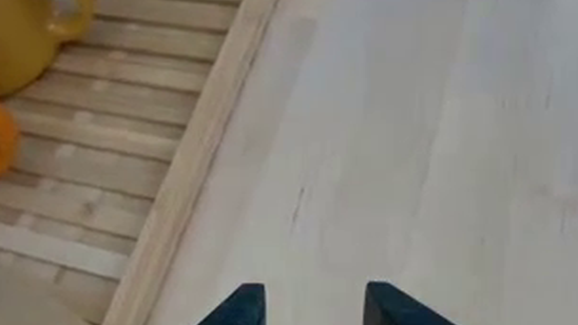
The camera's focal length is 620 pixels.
Measured from the camera, pixel (221, 259) is 0.34 m away.
Between pixel (324, 116) and pixel (462, 238), the one more in the foreground is pixel (462, 238).
The range from the camera to pixel (335, 172) is 0.36 m.
